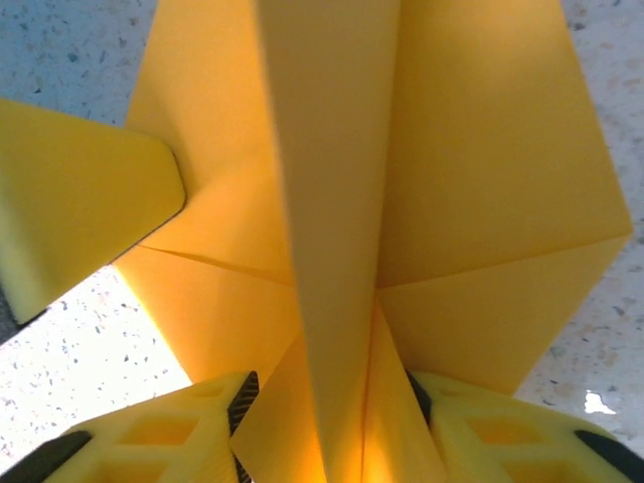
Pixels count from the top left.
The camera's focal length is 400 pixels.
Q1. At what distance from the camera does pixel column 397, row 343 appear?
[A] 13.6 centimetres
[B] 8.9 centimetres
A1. [B]

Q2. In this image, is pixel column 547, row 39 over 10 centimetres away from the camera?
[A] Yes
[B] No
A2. [B]

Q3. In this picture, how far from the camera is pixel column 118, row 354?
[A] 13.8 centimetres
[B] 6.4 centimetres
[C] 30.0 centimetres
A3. [A]

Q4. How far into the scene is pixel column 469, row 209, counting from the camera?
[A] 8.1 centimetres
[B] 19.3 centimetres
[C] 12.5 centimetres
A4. [A]

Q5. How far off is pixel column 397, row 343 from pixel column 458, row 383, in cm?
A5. 1.5 centimetres

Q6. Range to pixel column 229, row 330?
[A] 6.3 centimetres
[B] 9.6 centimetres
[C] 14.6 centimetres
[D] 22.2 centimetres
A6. [B]

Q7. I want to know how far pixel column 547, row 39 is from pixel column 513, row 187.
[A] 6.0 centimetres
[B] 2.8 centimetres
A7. [B]

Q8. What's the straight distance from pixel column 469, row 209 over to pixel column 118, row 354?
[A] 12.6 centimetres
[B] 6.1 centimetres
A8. [A]

